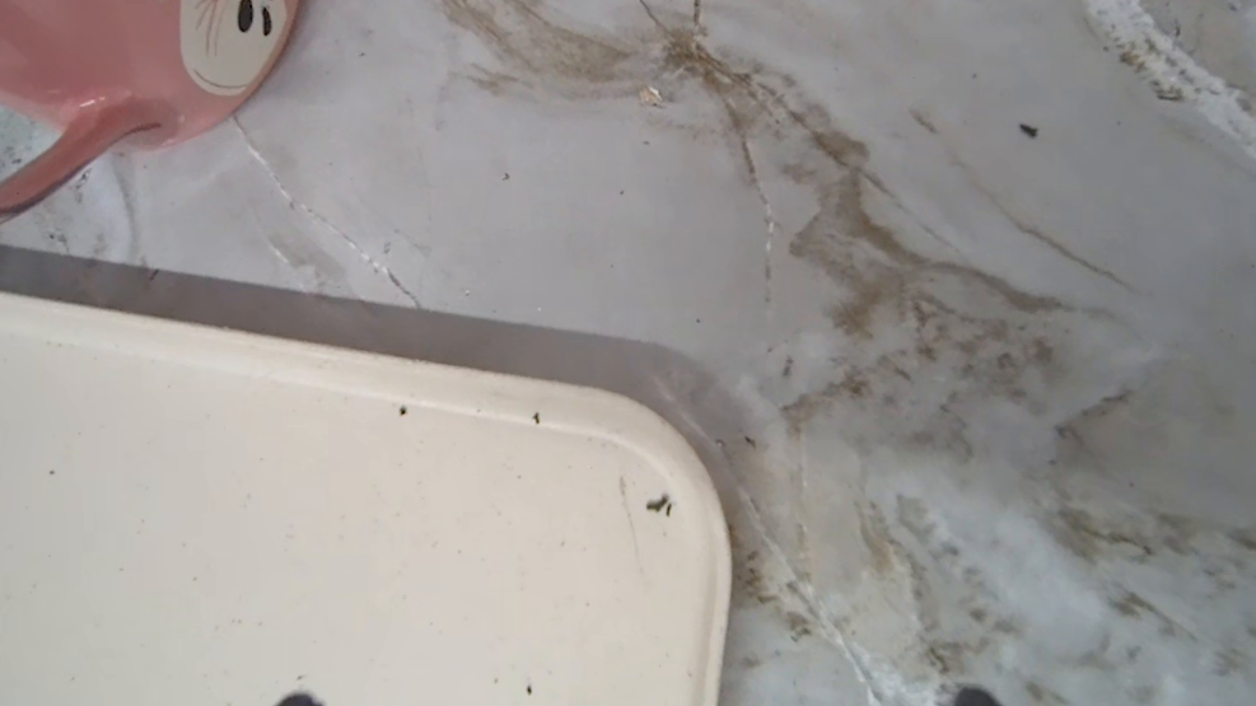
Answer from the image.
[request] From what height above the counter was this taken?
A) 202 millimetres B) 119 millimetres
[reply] A)
